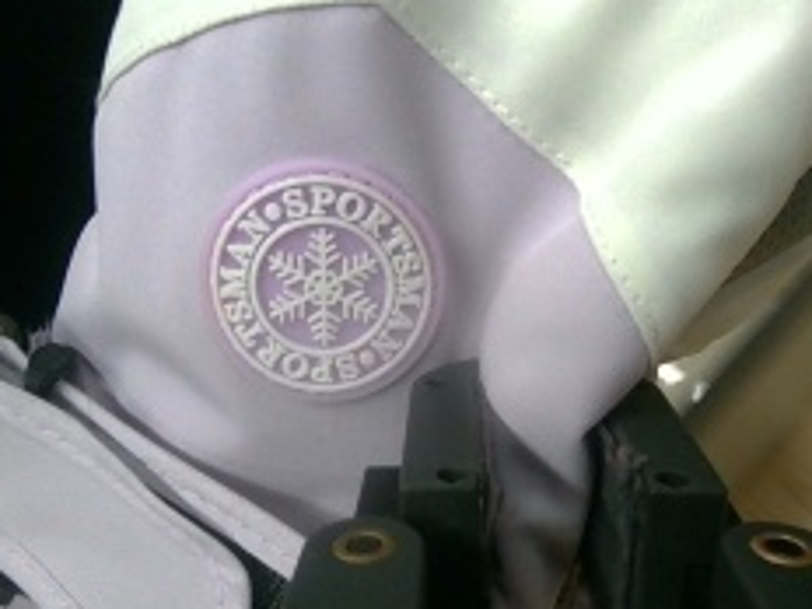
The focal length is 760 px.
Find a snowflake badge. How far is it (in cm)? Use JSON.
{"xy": [320, 285], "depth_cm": 9.2}
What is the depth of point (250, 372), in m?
0.10
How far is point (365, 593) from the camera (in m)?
0.06
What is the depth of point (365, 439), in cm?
10.5
